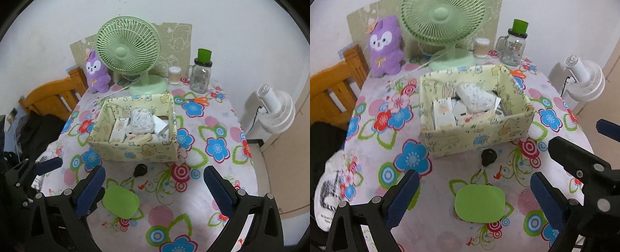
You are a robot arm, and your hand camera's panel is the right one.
> From where this photo was taken, how far away is the point at (x=421, y=82)? Measure in inches.
around 10 inches
> Is the point at (x=538, y=136) at less than 9.1 inches from the camera?
nope
> Is the green cup at (x=520, y=26) out past 29 inches from the camera?
nope
> What distance is the purple plush toy at (x=386, y=47) from the camera at? Measure in inches.
around 14 inches
> how far away is the yellow patterned box at (x=472, y=136) from the black-headed key at (x=487, y=158)
Measure in inches.
around 3 inches
> Is the black-headed key at (x=487, y=158) set back farther from the camera than the flat green rounded case at (x=479, y=203)?
yep
> Estimate the distance between the camera and the point at (x=445, y=73). Measure in inches.
around 11 inches
